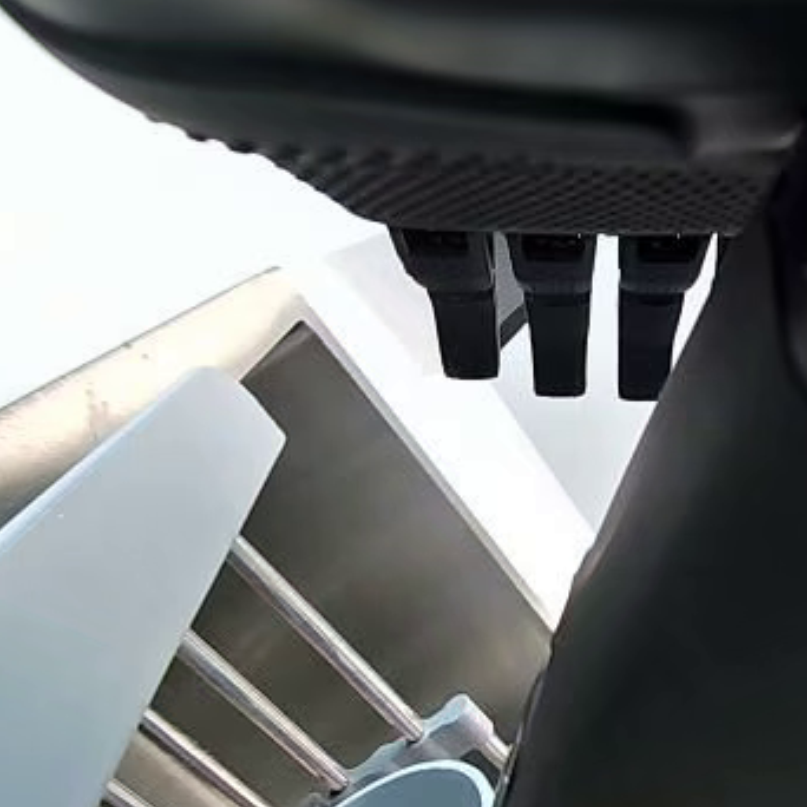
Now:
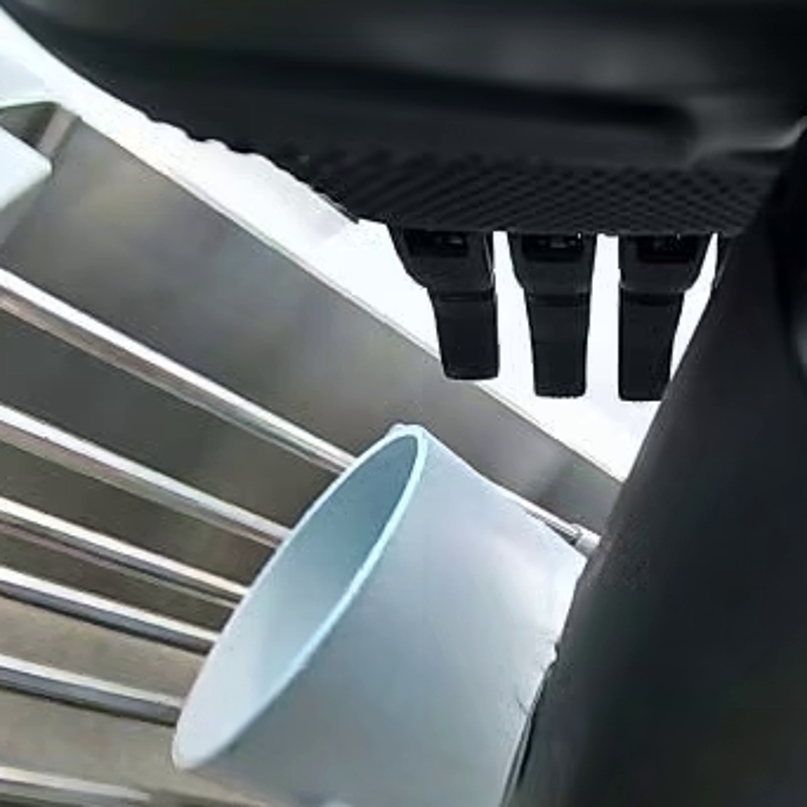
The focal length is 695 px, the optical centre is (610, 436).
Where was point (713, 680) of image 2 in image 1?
on the gripper
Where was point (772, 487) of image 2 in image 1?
on the gripper
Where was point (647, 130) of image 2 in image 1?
on the gripper
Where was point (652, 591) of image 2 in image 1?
on the gripper
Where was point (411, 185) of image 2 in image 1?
on the gripper
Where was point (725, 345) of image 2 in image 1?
on the gripper
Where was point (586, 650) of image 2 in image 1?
on the gripper
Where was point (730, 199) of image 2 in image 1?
on the gripper
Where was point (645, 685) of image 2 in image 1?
on the gripper
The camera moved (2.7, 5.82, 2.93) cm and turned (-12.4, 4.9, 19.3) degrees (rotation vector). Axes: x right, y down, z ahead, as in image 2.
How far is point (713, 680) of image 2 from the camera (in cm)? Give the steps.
Match in image 1: it moves with the camera, so can't triangulate
Estimated depth ~ 6.1 cm
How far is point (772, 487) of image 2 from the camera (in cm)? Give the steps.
Match in image 1: it moves with the camera, so can't triangulate
Estimated depth ~ 5.3 cm
